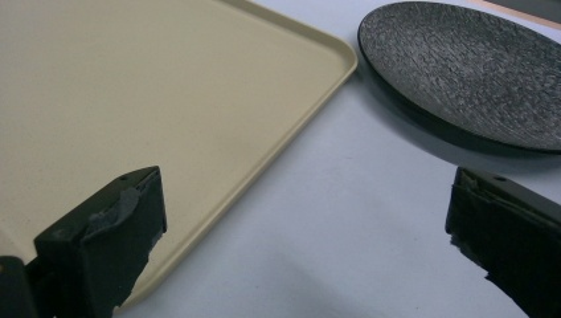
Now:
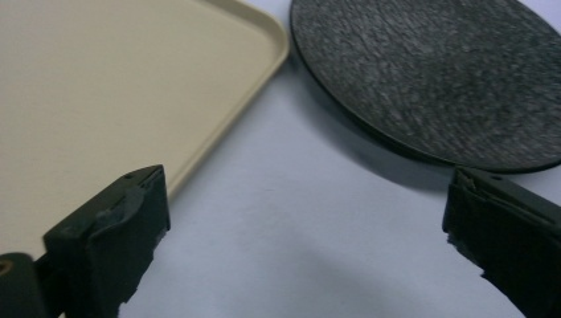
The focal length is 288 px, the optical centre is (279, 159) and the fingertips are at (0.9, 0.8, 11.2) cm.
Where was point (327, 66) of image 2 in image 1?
[390, 75]
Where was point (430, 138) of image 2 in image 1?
[478, 127]
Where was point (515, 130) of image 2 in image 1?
[552, 128]
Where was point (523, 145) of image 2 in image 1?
[558, 137]
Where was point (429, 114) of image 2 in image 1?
[474, 113]
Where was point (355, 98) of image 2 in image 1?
[413, 97]
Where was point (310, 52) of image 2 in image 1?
[376, 63]
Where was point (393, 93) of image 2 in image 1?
[443, 97]
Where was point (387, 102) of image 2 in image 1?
[438, 102]
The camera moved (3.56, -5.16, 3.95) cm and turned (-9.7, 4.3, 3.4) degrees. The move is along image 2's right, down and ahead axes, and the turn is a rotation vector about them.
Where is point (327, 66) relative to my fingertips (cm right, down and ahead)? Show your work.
In image 1: (390, 75)
Lens distortion: small
Without the rotation = (390, 75) rotated by (9.7, -4.3, -3.4) degrees = (366, 16)
Parallax in y = 16 - 66 = -50 px
Pixels from centre = 16 - 159 = -143 px
Depth = (focal length × move down - pixels from centre × move ahead) / parallax = (288 × (-5.16) - (-143) × 3.95) / (-50) = (-1486.08 - (-564.85)) / (-50) = -921.23 / (-50) = 18.4 cm
Right of the camera = (x - centre x) × depth / focal length = (327 - 279) × 18.4 / 288 = 3.1 cm
Down from the camera = (y - centre y) × depth / focal length = (66 - 159) × 18.4 / 288 = -5.9 cm
Offset = (right, down, depth) - fingertips = (3.1, -5.9, 18.4) - (0.9, 0.8, 11.2) = (2.2, -6.7, 7.2) cm
Is that point where the fingertips would close? no
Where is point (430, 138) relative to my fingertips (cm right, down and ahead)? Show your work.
In image 1: (478, 127)
Lens distortion: small
Without the rotation = (478, 127) rotated by (9.7, -4.3, -3.4) degrees = (450, 68)
Parallax in y = 68 - 138 = -70 px
Pixels from centre = 68 - 159 = -91 px
Depth = (focal length × move down - pixels from centre × move ahead) / parallax = (288 × (-5.16) - (-91) × 3.95) / (-70) = (-1486.08 - (-359.45)) / (-70) = -1126.63 / (-70) = 16.1 cm
Right of the camera = (x - centre x) × depth / focal length = (430 - 279) × 16.1 / 288 = 8.4 cm
Down from the camera = (y - centre y) × depth / focal length = (138 - 159) × 16.1 / 288 = -1.2 cm
Offset = (right, down, depth) - fingertips = (8.4, -1.2, 16.1) - (0.9, 0.8, 11.2) = (7.5, -2.0, 4.9) cm
Is that point where the fingertips would close? no
